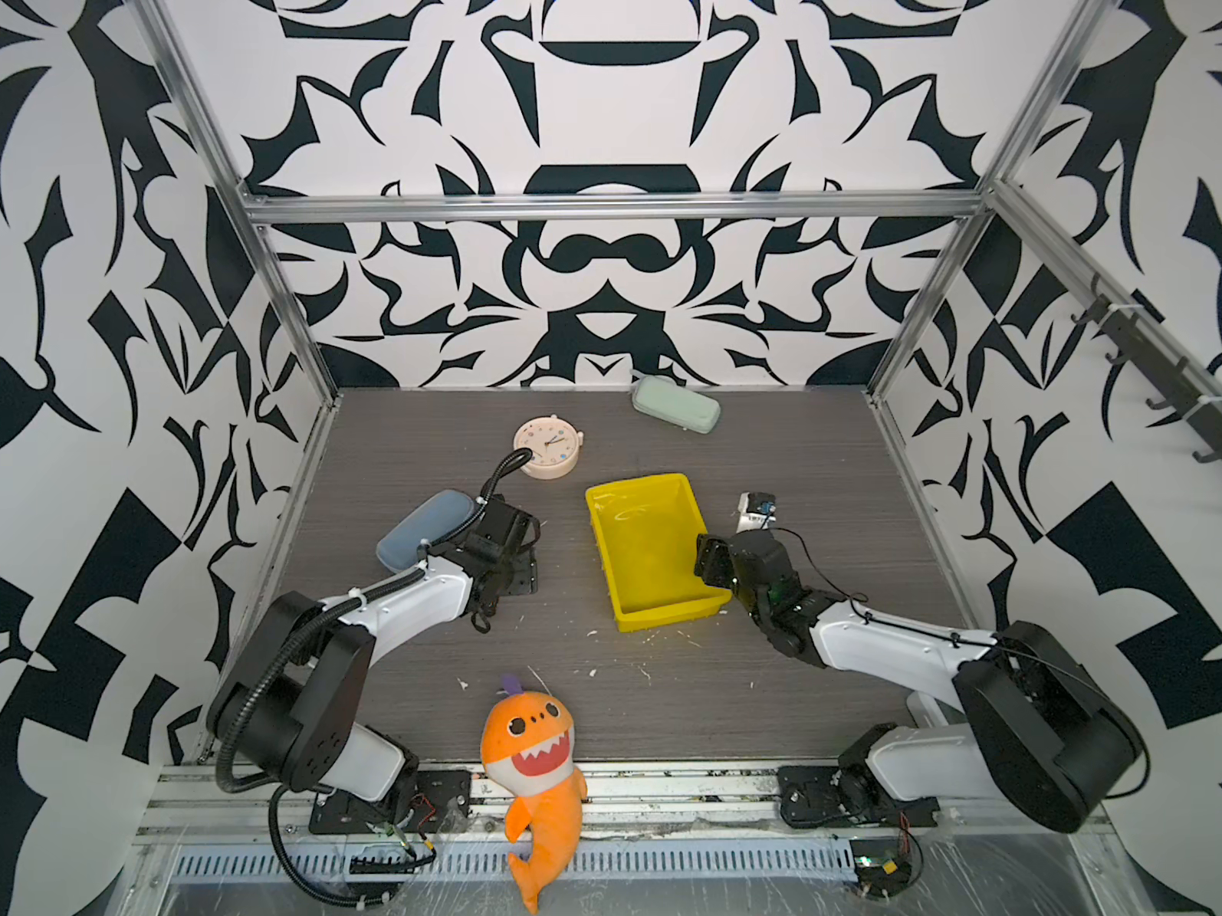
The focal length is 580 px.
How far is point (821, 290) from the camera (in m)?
1.110
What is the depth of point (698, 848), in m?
0.725
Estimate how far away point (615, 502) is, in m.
1.033
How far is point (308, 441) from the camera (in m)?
1.223
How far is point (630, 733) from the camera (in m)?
0.810
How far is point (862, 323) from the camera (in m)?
1.151
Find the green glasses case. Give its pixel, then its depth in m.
(695, 412), 1.168 m
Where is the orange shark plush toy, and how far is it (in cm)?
(527, 740), 72.1 cm
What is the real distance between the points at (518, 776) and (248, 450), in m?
0.701
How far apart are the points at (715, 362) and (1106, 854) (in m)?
0.931
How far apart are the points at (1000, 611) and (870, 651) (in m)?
0.524
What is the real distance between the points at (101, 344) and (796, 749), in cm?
103.0
